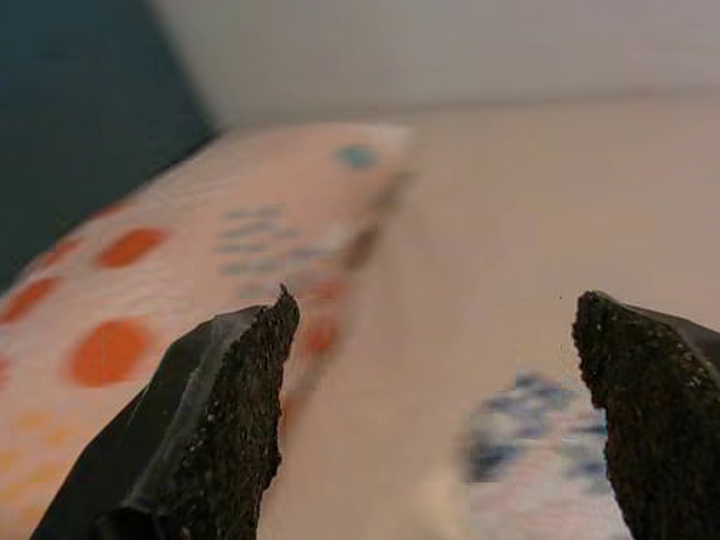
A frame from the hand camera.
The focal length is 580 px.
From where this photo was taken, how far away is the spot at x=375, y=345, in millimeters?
564 millimeters
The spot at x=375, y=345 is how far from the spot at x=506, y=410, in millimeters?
167 millimeters
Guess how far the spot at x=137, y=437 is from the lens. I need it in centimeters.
6.7 centimeters
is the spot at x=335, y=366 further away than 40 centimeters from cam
yes
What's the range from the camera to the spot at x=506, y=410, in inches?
16.9 inches
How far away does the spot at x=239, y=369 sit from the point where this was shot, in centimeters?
8.1 centimeters
